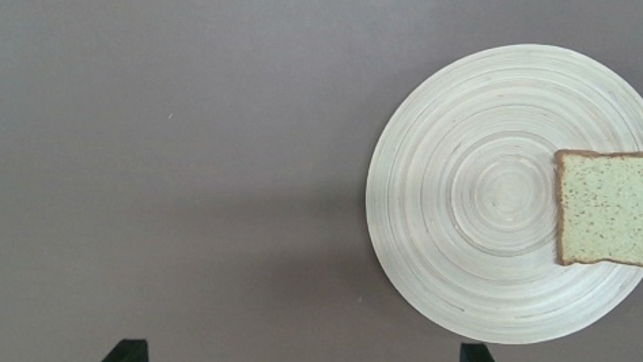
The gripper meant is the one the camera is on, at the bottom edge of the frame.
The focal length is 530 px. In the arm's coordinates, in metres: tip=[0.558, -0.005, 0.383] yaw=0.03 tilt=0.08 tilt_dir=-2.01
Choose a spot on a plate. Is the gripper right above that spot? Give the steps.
Plate: at (479, 208)
Where the gripper would land: (343, 153)
Offset right in the image: about 0.139 m
Offset up in the image: about -0.059 m
Image right, in the arm's axes = (cos(yaw), sin(yaw)) = (cos(0.03), sin(0.03)) = (1.000, 0.030)
Image up, in the arm's axes = (-sin(yaw), cos(yaw)) = (-0.030, 1.000)
Move = offset right * image right + offset up * image up = 0.139 * (1.000, 0.030) + (-0.059) * (-0.030, 1.000) = (0.141, -0.055) m
New position = tip + move = (0.558, -0.005) + (0.141, -0.055) = (0.699, -0.060) m
Length of the move = sqrt(0.141^2 + (-0.055)^2) = 0.151 m
Lined up (within 0.02 m)? 0.151 >= 0.02, so no
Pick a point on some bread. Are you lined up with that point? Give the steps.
Bread: at (639, 207)
Where the gripper would land: (343, 153)
Offset right in the image: about 0.282 m
Offset up in the image: about -0.048 m
Image right, in the arm's axes = (cos(yaw), sin(yaw)) = (cos(0.03), sin(0.03)) = (1.000, 0.030)
Image up, in the arm's axes = (-sin(yaw), cos(yaw)) = (-0.030, 1.000)
Move = offset right * image right + offset up * image up = 0.282 * (1.000, 0.030) + (-0.048) * (-0.030, 1.000) = (0.283, -0.040) m
New position = tip + move = (0.558, -0.005) + (0.283, -0.040) = (0.841, -0.045) m
Length of the move = sqrt(0.283^2 + (-0.040)^2) = 0.286 m
Lined up (within 0.02 m)? 0.286 >= 0.02, so no
